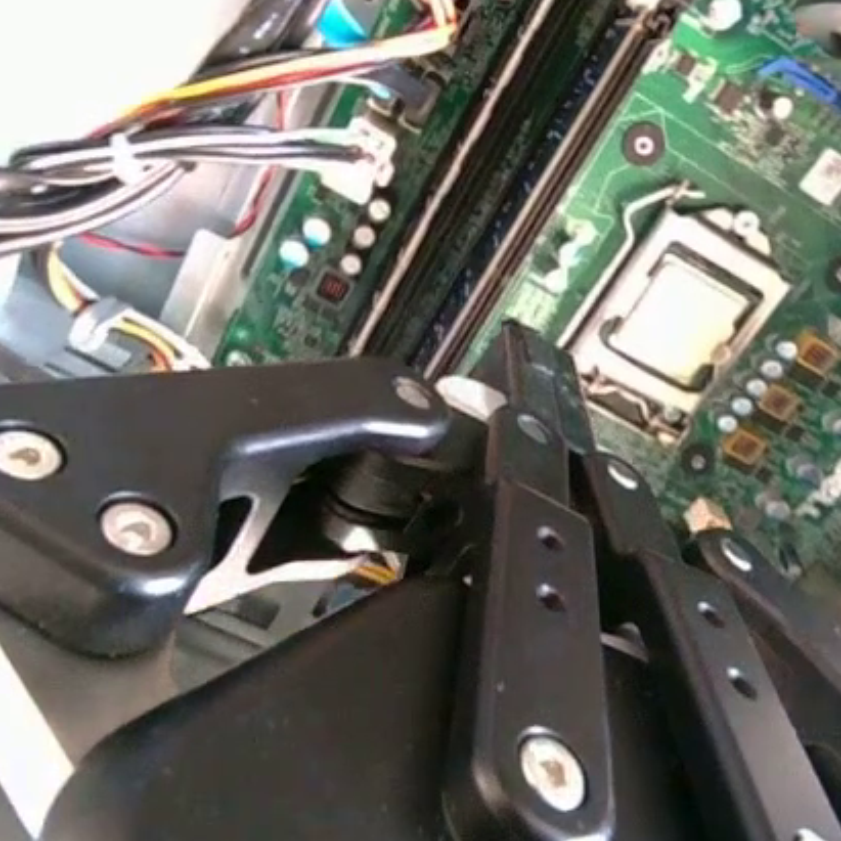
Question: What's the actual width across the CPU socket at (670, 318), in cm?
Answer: I'd say 6.8 cm.

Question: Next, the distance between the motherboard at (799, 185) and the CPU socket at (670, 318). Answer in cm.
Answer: 5.2 cm

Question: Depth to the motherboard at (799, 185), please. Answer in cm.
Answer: Estimated at 23.5 cm.

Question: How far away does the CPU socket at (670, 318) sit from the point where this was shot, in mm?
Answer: The camera is 247 mm from the CPU socket at (670, 318).

